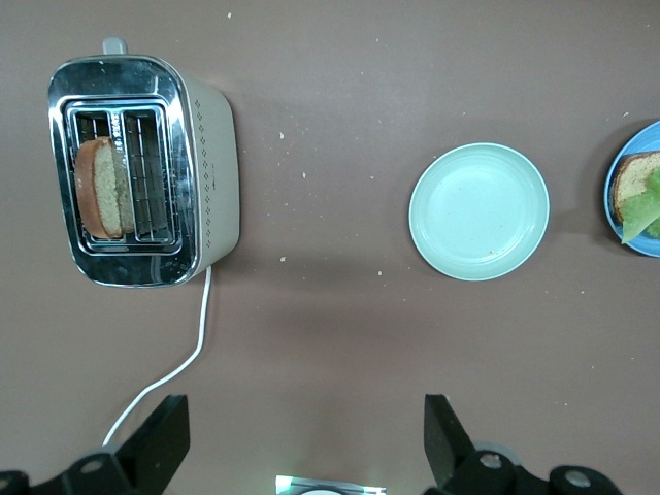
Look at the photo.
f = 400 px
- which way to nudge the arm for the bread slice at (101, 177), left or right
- Left.
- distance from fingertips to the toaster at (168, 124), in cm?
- About 35.3 centimeters.
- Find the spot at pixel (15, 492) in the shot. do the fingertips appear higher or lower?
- Higher.
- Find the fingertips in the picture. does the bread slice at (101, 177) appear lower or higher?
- Higher.
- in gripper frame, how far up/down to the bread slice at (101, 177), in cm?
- 11.5 centimeters up.
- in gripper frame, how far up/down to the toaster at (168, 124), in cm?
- 17.2 centimeters up.
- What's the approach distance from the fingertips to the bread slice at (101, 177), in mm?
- About 244 millimeters.
